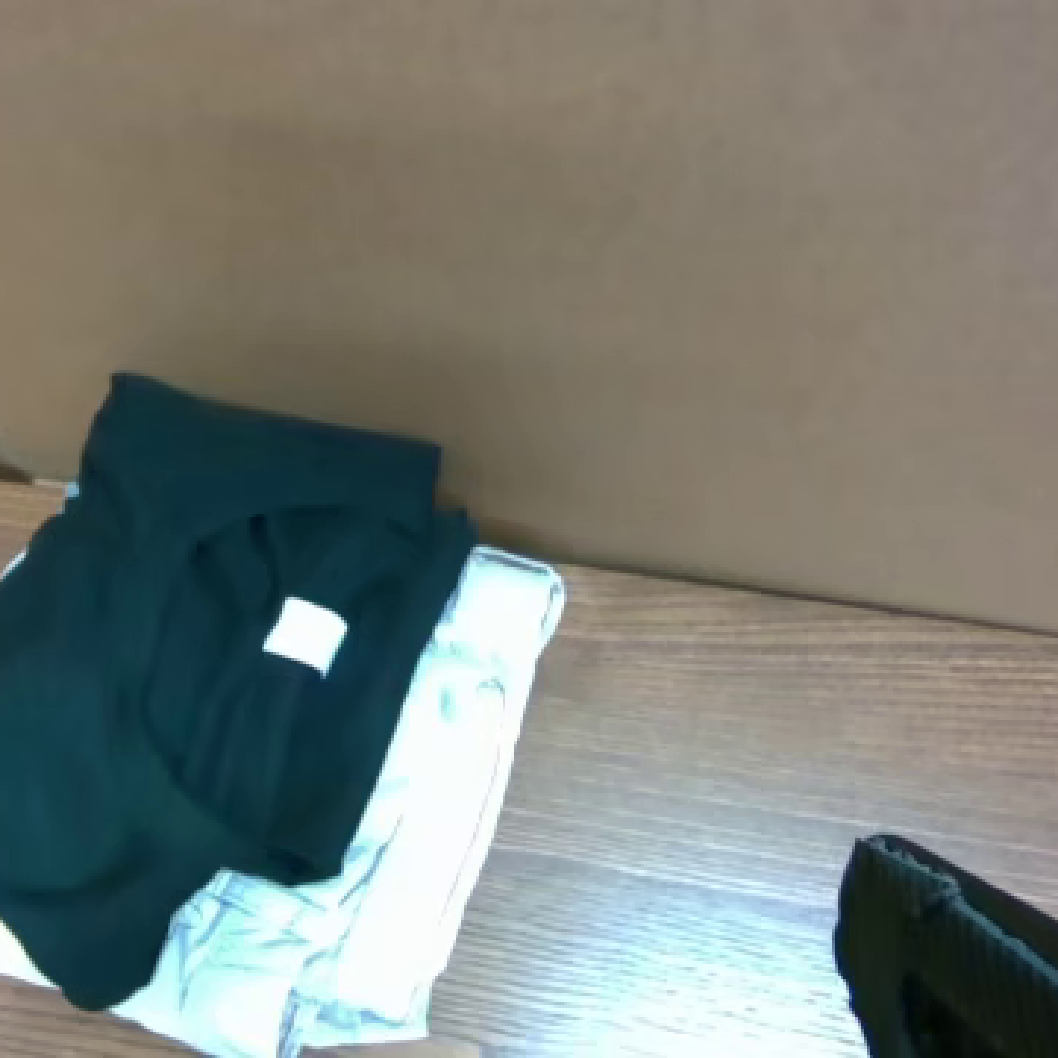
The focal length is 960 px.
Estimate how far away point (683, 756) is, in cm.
49.5
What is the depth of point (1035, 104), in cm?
24.6
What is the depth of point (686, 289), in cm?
33.6
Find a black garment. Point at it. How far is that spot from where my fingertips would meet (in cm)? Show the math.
Where the fingertips would meet: pixel (380, 869), depth: about 9.5 cm
Black garment: pixel (133, 753), depth: about 37.4 cm
Forward = object depth - fingertip depth = 37.4 - 9.5 = 27.9 cm
Right of the fingertips: about -9.9 cm
Down from the fingertips: about 5.3 cm
Total distance = sqrt(forward^2 + right^2 + down^2) = sqrt(27.9^2 + (-9.9)^2 + 5.3^2) = 30.1 cm
